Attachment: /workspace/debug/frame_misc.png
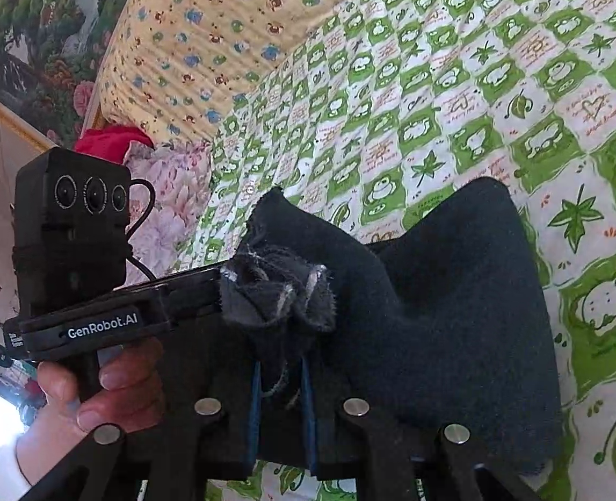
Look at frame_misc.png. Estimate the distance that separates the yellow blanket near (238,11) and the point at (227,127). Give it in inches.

10.1 inches

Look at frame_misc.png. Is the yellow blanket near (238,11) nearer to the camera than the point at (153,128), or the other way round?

the yellow blanket near (238,11)

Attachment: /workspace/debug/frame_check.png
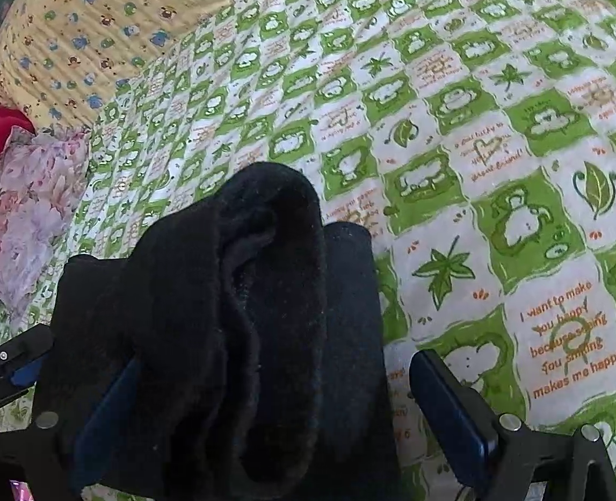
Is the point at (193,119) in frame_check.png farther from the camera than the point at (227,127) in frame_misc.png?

no

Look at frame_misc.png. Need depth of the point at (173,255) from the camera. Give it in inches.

23.8 inches

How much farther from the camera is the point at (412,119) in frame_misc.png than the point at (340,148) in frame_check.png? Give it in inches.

1.5 inches

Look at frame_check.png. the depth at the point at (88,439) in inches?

2.3 inches

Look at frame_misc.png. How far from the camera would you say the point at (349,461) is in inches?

2.6 inches

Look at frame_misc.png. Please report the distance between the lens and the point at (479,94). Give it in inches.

8.1 inches

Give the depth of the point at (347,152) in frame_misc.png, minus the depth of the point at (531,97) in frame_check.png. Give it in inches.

7.2 inches

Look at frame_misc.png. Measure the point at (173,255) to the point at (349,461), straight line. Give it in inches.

23.8 inches

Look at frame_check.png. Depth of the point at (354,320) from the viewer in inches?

4.7 inches

